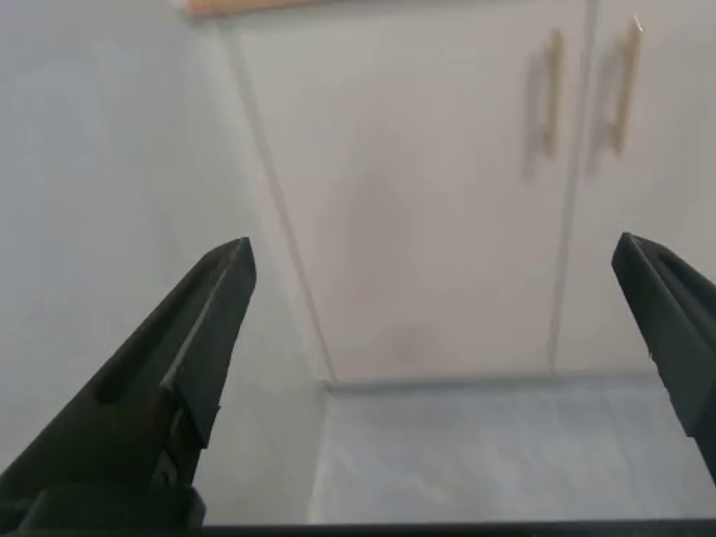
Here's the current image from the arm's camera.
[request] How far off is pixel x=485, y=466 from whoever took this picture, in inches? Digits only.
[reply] 34.3
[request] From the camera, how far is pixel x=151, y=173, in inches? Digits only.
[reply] 19.3
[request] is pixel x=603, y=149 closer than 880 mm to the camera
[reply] Yes.
